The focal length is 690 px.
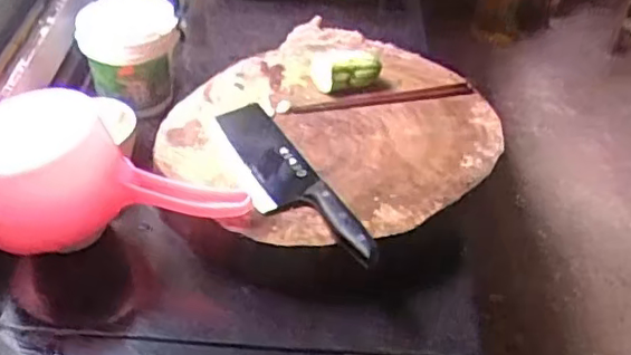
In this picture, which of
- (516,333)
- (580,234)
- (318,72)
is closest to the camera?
(318,72)

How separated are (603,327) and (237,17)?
1075mm

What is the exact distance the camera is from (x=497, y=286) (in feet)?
5.382

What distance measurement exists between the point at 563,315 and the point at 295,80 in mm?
988

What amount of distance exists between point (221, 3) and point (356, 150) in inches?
19.35

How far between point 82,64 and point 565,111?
1.641 meters

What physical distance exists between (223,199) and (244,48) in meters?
0.443

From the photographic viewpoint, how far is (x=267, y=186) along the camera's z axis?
29.96 inches

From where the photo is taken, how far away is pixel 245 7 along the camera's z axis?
119.8 cm

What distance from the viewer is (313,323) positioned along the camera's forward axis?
734mm

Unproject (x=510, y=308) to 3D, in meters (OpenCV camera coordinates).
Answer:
(0.451, 0.304, 1.617)

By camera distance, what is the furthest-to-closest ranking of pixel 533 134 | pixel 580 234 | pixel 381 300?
1. pixel 533 134
2. pixel 580 234
3. pixel 381 300

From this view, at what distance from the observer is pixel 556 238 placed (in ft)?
5.862

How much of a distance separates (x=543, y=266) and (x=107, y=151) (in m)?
1.302

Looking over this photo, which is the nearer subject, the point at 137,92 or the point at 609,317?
the point at 137,92

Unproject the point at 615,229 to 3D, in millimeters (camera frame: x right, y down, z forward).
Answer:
(791, 137, 1852)

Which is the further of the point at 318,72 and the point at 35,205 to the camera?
the point at 318,72

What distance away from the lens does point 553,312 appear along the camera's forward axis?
1.600 metres

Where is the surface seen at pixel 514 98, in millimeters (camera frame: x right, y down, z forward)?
(616, -244, 2176)

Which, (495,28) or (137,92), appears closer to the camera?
(137,92)

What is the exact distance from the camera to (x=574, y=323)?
1.537 m

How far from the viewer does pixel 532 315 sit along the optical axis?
160.7 centimetres

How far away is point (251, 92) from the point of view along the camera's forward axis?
0.899m
